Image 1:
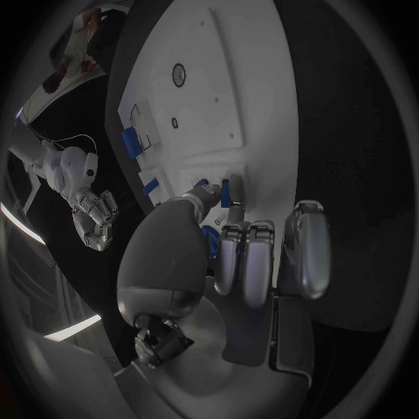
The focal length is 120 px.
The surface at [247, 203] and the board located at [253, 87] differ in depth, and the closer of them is the board located at [253, 87].
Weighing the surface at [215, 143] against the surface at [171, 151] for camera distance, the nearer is the surface at [215, 143].
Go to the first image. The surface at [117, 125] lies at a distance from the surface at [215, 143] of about 43.3 centimeters.
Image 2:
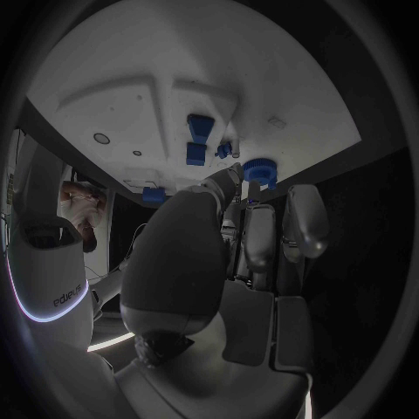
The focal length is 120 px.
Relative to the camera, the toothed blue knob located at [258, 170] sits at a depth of 16.4 centimeters.
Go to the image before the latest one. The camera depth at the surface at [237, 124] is 9.5 centimeters.
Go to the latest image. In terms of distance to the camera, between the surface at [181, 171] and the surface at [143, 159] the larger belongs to the surface at [181, 171].
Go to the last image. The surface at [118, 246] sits 125.8 centimeters from the camera.
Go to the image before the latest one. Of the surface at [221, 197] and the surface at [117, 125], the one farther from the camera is the surface at [117, 125].
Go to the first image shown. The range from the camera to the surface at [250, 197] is 14.0 centimeters.
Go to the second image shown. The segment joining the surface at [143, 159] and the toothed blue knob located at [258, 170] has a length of 17.2 centimeters.
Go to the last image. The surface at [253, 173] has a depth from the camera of 17.1 centimeters.
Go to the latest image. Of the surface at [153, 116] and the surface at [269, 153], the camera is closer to the surface at [153, 116].
